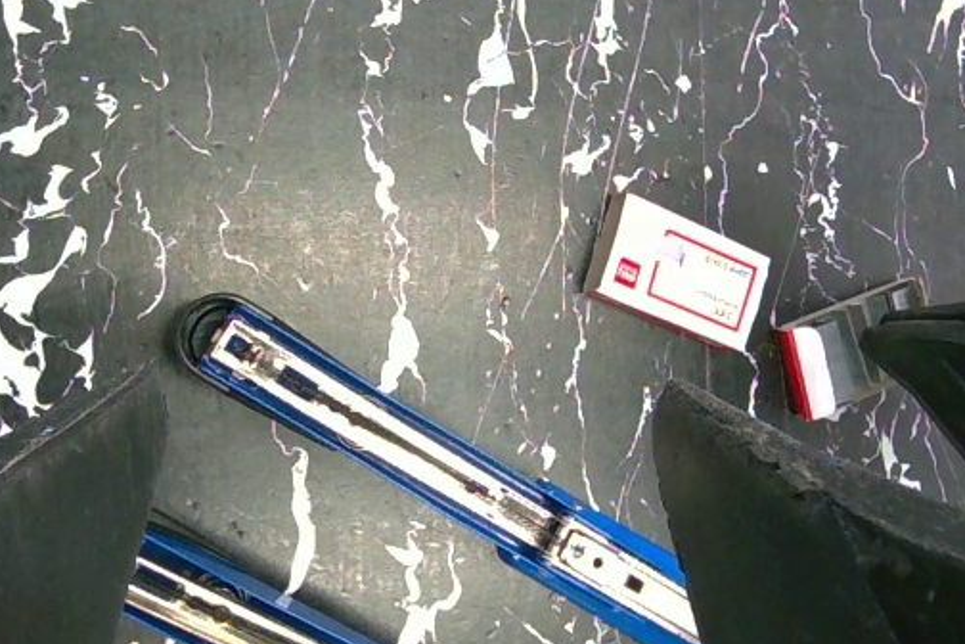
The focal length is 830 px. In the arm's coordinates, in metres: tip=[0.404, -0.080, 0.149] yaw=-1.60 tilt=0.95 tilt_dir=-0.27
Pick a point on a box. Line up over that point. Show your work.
Box: pixel (682, 275)
Spot straight below the gripper: (295, 363)
Offset right in the picture ~ 0.148 m
Offset up in the picture ~ 0.029 m
Picture right, in the arm's axes = (cos(yaw), sin(yaw)) = (cos(-1.60), sin(-1.60)) = (-0.029, -1.000)
Picture up, in the arm's axes = (-sin(yaw), cos(yaw)) = (1.000, -0.029)
Move = offset right * picture right + offset up * picture up = 0.148 * (-0.029, -1.000) + 0.029 * (1.000, -0.029) = (0.025, -0.149) m
New position = tip + move = (0.404, -0.080) + (0.025, -0.149) = (0.429, -0.229) m
Length of the move = sqrt(0.025**2 + (-0.149)**2) = 0.151 m
Lined up to begin with (within 0.02 m)? 0.151 >= 0.02, so no
